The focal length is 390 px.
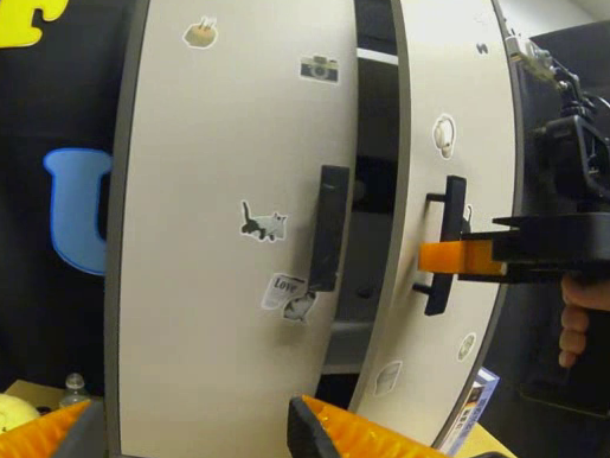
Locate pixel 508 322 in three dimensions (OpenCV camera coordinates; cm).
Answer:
(49.7, 23.6, 78.2)

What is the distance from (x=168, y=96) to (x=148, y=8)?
5.20 inches

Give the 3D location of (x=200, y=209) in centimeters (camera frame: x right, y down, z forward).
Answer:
(-10.8, -2.3, 38.4)

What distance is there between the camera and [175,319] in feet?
1.292

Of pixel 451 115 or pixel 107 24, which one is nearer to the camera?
pixel 451 115

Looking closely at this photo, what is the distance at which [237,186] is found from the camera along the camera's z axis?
392 mm

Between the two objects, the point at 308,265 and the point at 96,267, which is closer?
the point at 308,265

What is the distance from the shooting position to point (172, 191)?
0.374 m

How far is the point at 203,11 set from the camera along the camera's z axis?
1.171ft

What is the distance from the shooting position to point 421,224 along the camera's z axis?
0.364 m

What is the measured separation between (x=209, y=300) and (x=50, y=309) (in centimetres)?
52.2

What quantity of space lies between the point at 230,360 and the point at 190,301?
97 mm

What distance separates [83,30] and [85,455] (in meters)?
0.865

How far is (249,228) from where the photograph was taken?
40.1 centimetres

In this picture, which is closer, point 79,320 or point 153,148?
point 153,148

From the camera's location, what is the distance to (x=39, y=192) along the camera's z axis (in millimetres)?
630

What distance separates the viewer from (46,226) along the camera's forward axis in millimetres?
644

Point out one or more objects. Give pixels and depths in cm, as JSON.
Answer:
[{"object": "shelf", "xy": [376, 56], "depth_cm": 44.7}, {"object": "dark vertical handle", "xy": [328, 228], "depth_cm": 38.7}, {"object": "small bottle", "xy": [75, 386], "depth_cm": 49.1}]
